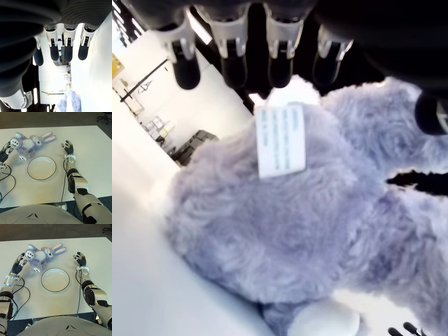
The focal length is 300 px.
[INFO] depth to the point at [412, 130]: 4 inches
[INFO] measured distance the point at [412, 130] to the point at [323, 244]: 2 inches
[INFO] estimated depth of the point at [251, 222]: 4 inches
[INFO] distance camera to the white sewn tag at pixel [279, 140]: 4 inches
